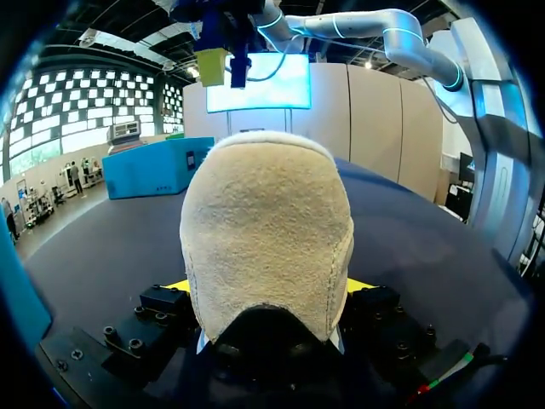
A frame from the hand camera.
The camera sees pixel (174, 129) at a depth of four hundred ninety-nine centimetres.
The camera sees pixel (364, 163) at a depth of two hundred seven centimetres.
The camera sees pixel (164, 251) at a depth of nineteen centimetres.
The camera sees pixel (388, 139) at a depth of one hundred eighty-nine centimetres.
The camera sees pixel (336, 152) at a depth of two hundred seven centimetres.
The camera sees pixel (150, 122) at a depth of four hundred fifty-one centimetres.
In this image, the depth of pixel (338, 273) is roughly six centimetres.
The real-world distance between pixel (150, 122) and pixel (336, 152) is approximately five hundred eighty-six centimetres.
